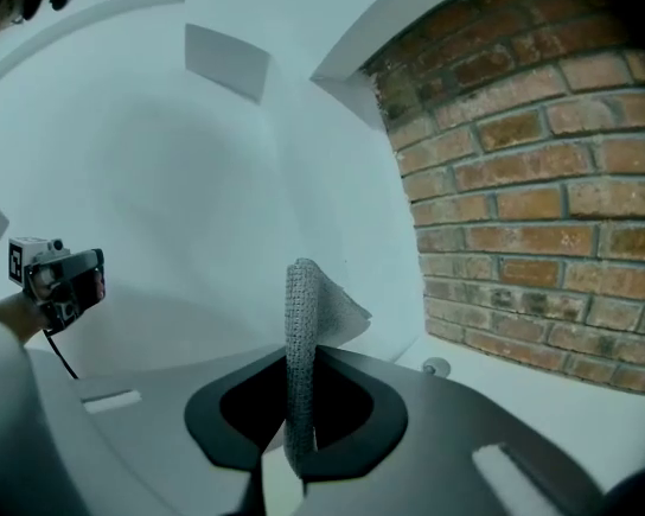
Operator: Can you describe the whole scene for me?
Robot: A grey textured cloth hangs between the black jaws of the gripper in the foreground. Behind it are smooth white surfaces, with a brick wall on the right. On the left, an arm reaches in with a dark device that has a cable hanging from it.
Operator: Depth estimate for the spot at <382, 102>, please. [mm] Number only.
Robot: 323
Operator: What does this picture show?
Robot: A black gripper holds a grey textured cloth in front of a white wall and a section of brick wall.
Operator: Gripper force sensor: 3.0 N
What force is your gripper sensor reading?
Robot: My gripper force sensor reads 3.0 N.
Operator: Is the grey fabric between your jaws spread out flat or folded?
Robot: It is folded.
